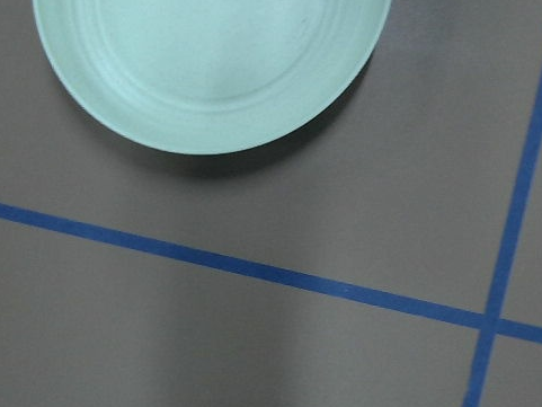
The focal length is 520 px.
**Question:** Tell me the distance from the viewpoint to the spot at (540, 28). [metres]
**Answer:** 0.347m

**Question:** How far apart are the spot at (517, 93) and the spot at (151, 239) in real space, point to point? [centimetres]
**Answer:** 26.6cm

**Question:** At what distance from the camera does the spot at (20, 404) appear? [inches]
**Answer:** 14.3in

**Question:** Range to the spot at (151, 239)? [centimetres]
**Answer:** 35.7cm

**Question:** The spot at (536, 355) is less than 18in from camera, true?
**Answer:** yes

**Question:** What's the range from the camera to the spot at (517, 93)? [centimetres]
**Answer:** 34.7cm

